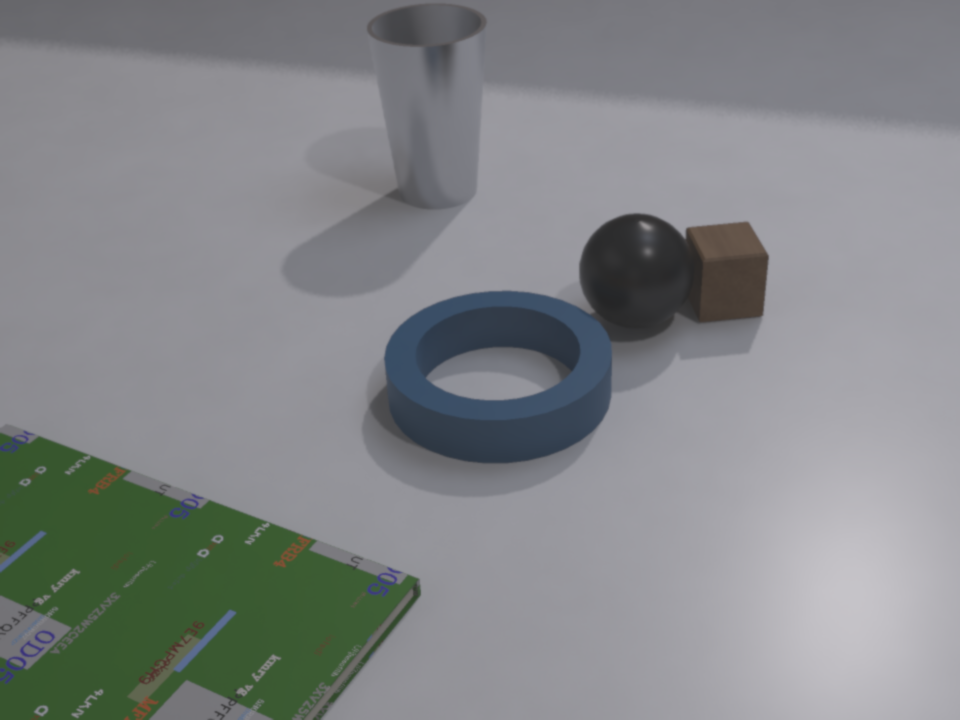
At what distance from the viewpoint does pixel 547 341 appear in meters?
0.631

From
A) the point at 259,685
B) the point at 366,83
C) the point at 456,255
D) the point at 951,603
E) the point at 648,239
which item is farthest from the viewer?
the point at 366,83

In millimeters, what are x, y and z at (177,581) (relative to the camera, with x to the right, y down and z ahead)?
(-117, 86, 504)

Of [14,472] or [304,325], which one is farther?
[304,325]

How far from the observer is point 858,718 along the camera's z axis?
0.448 meters

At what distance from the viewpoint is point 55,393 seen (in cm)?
62.7

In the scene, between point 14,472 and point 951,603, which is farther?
point 14,472

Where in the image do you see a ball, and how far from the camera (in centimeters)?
(636, 270), 61.4 centimeters

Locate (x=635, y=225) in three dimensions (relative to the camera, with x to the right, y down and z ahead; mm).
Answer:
(74, -64, 623)

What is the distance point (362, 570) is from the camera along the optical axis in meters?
0.504

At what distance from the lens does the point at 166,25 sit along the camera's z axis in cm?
103.6

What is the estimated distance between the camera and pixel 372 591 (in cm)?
49.5

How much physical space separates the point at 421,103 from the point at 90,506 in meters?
0.299

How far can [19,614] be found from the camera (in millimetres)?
493

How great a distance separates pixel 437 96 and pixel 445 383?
0.602 ft

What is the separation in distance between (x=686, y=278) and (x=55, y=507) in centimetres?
30.6

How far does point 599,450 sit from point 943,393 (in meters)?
0.164

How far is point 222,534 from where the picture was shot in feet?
1.721
